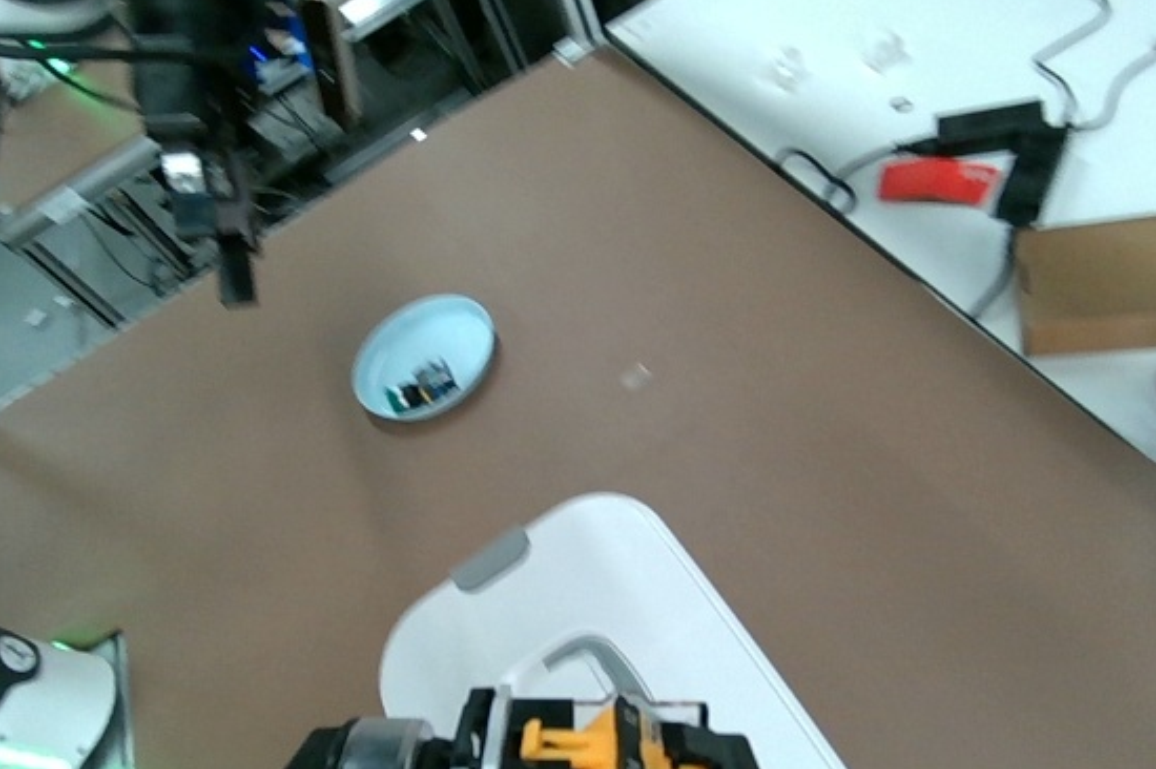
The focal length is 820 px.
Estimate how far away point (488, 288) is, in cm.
103.6
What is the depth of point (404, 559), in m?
0.84
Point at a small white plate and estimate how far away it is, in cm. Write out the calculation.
Location: (438, 328)
Endpoints: (371, 410), (478, 303)
Size in pixels = sqrt((478 - 371)**2 + (410 - 303)**2) = 151 px
True size ~ 18.3 cm
Depth = focal length * true size / size in pixels = 820 * 18.3 / 151 = 99.4 cm
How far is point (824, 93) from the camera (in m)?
1.03
